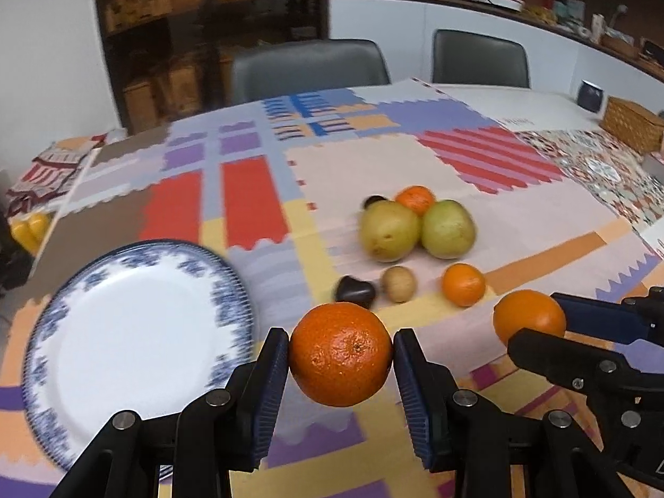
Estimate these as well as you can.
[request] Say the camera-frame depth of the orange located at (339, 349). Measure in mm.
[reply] 106 mm.
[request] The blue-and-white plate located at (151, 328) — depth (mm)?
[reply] 217 mm.
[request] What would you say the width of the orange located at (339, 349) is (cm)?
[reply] 3.6 cm.
